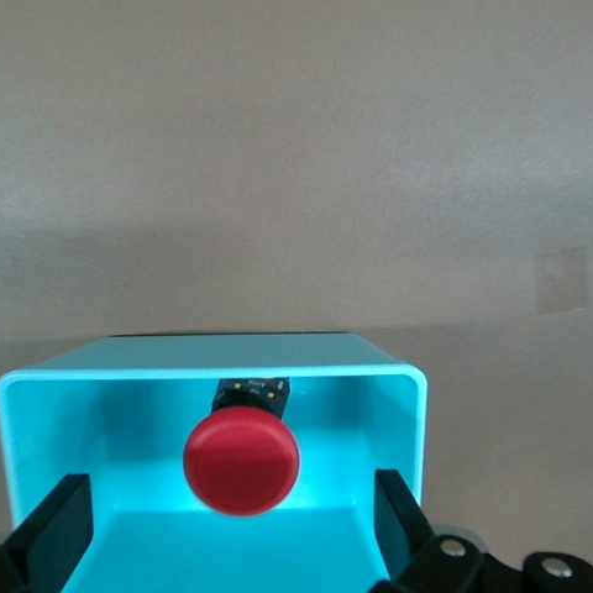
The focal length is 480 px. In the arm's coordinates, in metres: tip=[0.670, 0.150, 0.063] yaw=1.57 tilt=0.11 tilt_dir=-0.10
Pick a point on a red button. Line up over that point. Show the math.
Red button: at (242, 462)
Where the gripper would land: (235, 482)
Offset right in the picture ≈ 0.003 m
Offset up in the picture ≈ 0.016 m
Picture right, in the arm's axes = (cos(yaw), sin(yaw)) = (cos(1.57), sin(1.57)) = (0.001, 1.000)
Picture up, in the arm's axes = (-sin(yaw), cos(yaw)) = (-1.000, 0.001)
Move = offset right × picture right + offset up × picture up = 0.003 × (0.001, 1.000) + 0.016 × (-1.000, 0.001) = (-0.016, 0.003) m
Target = tip + move = (0.670, 0.150) + (-0.016, 0.003) = (0.654, 0.153) m
Length of the move = √((-0.016)² + 0.003²) = 0.016 m
Already lined up (within 0.02 m)? 0.016 < 0.02, so yes
